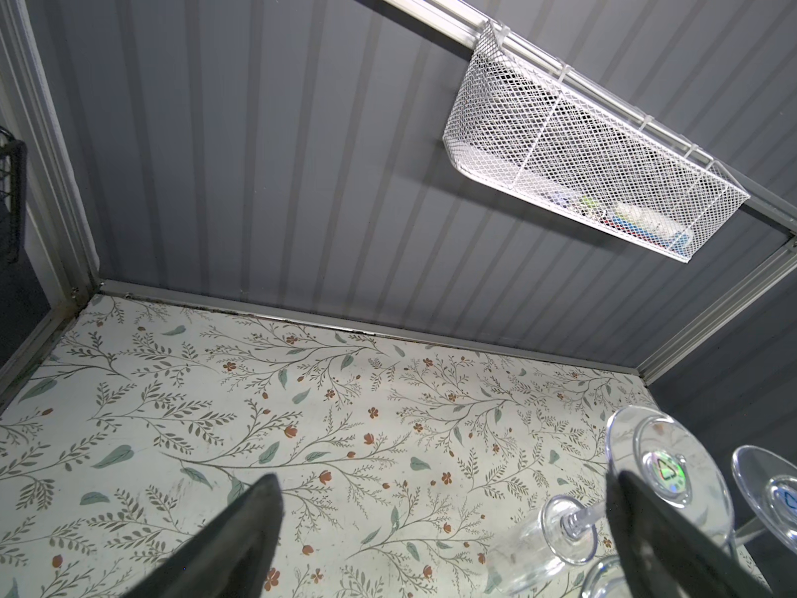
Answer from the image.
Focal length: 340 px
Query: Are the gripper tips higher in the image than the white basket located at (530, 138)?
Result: no
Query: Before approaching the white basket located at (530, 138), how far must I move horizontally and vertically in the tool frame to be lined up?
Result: 90 millimetres right and 72 millimetres up
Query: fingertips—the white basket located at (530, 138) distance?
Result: 329 millimetres
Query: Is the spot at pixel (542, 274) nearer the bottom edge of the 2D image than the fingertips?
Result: no
